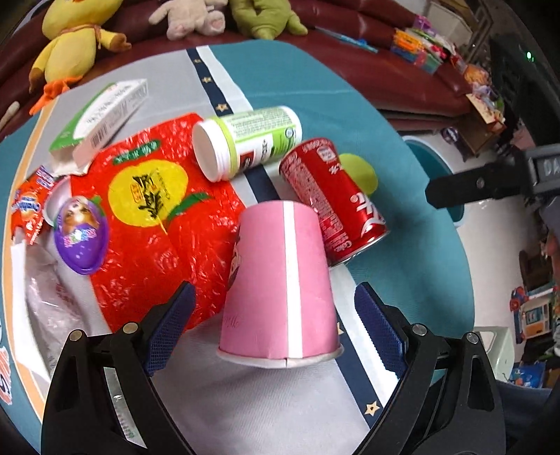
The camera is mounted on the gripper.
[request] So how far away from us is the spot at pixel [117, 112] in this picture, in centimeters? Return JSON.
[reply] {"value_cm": 16.9}
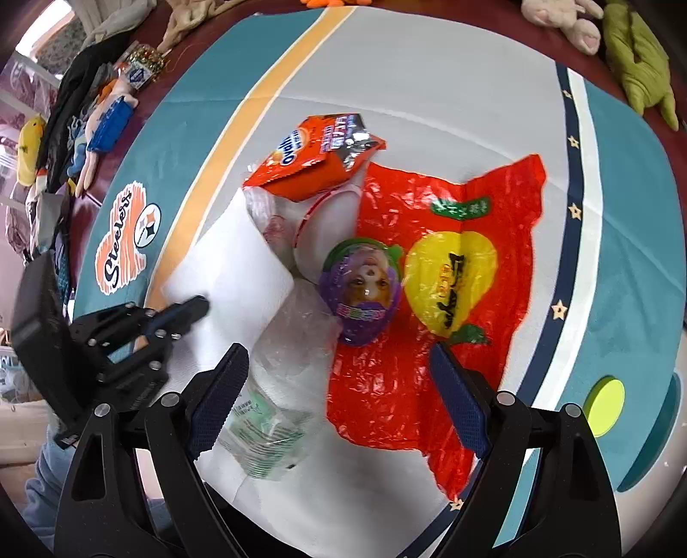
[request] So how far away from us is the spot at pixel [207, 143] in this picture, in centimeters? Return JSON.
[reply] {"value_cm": 25.6}
